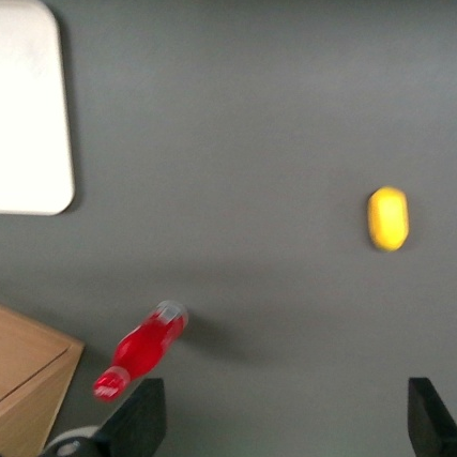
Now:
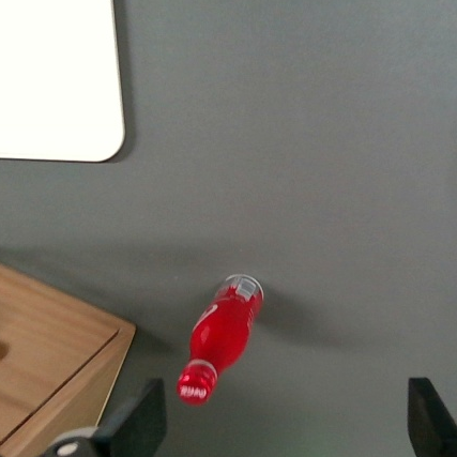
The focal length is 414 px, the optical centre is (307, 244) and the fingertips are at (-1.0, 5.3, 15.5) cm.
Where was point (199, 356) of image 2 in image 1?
[116, 363]
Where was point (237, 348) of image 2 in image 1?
[153, 359]
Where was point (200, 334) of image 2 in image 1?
[122, 347]
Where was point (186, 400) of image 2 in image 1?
[100, 398]
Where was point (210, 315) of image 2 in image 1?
[134, 332]
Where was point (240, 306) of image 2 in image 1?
[161, 325]
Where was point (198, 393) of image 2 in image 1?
[109, 392]
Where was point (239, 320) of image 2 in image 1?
[156, 337]
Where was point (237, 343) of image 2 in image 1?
[151, 354]
